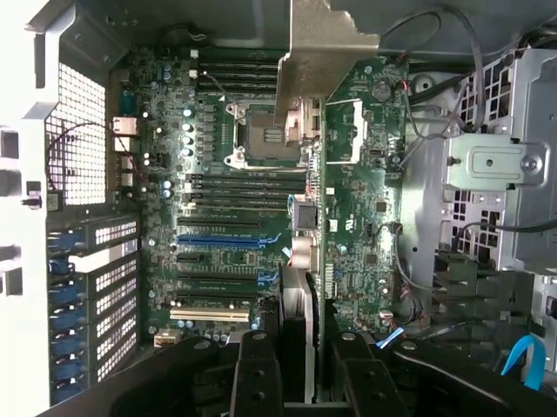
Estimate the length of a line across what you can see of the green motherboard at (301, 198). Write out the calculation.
Real span: about 28.4 cm
Edge pixels: (140, 193), (398, 201)
Span in pixels = sqrt((398 - 140)^2 + (201 - 193)^2) = 258 px
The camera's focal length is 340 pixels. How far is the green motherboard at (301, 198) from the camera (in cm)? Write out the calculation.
Distance = focal length * real span / span in pixels = 340 * 28.4 / 258 = 37.4 cm
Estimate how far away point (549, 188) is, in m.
0.299
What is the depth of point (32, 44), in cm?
23.4
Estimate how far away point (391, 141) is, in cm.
37.2
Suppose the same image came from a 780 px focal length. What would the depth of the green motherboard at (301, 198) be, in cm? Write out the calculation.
Distance = focal length * real span / span in pixels = 780 * 28.4 / 258 = 85.9 cm
